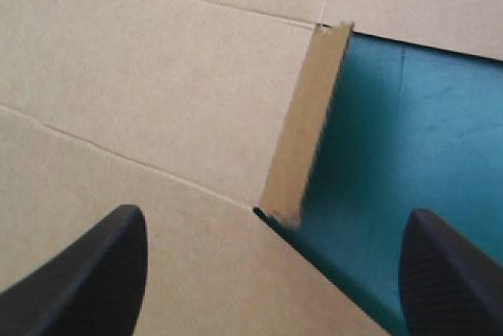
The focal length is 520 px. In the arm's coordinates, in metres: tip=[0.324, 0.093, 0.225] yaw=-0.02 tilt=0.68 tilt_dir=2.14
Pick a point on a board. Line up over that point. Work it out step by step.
Board: at (142, 67)
Spot straight below the gripper: (389, 227)
Offset right in the picture ~ -0.142 m
Offset up in the picture ~ 0.089 m
Picture right, in the arm's axes = (cos(yaw), sin(yaw)) = (cos(-0.02), sin(-0.02)) = (1.000, -0.020)
Picture up, in the arm's axes = (-sin(yaw), cos(yaw)) = (0.020, 1.000)
Move = offset right * picture right + offset up * picture up = -0.142 * (1.000, -0.020) + 0.089 * (0.020, 1.000) = (-0.140, 0.092) m
Goal = tip + move = (0.324, 0.093) + (-0.140, 0.092) = (0.184, 0.185) m
Length of the move = sqrt((-0.140)**2 + 0.092**2) = 0.168 m
Lined up before moving (within 0.02 m)? 0.168 >= 0.02, so no
